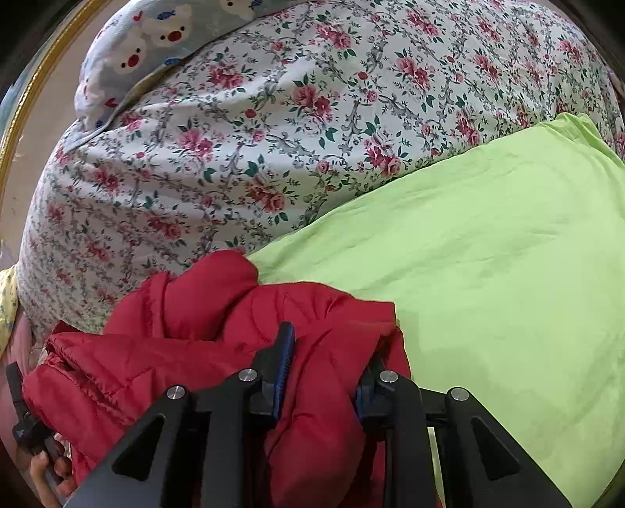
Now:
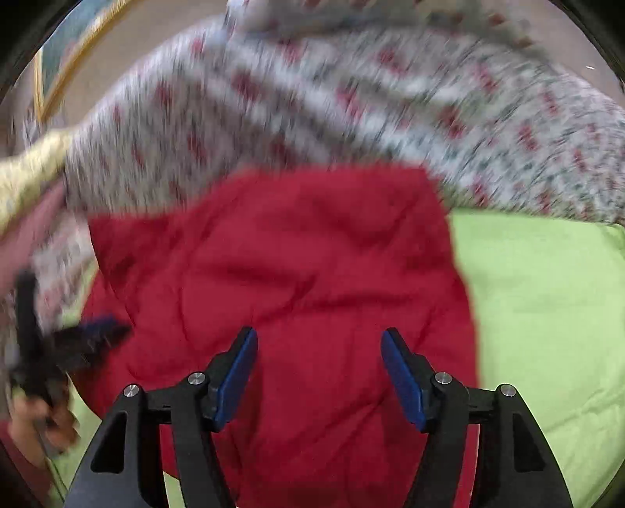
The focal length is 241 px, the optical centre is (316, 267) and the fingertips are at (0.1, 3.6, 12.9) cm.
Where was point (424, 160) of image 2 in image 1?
[295, 160]
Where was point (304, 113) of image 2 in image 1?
[158, 179]
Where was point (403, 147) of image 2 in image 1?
[265, 158]
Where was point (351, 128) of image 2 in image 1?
[204, 170]
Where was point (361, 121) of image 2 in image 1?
[213, 156]
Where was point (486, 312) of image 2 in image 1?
[417, 303]
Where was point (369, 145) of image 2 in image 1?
[228, 176]
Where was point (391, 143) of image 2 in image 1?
[251, 162]
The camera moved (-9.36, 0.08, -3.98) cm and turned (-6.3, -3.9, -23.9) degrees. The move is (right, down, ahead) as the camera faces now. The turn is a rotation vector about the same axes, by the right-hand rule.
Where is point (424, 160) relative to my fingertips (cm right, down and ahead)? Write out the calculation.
Match in image 1: (295, 160)
Lens distortion: too large to triangulate
Depth by eye ≈ 27.2 cm
Right of the camera ≈ 14.1 cm
Down from the camera ≈ -14.0 cm
Offset = (right, down, depth) - fingertips = (14.1, -14.0, 27.2) - (0.1, 3.6, 12.9) = (14.0, -17.6, 14.3) cm
Between the fingers? no
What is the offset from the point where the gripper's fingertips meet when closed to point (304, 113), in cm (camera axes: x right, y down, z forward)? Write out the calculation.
Match in image 1: (158, 179)
Lens distortion: too large to triangulate
Depth by eye ≈ 26.3 cm
Right of the camera ≈ -1.6 cm
Down from the camera ≈ -19.7 cm
Offset = (right, down, depth) - fingertips = (-1.6, -19.7, 26.3) - (0.1, 3.6, 12.9) = (-1.7, -23.3, 13.4) cm
Between the fingers? no
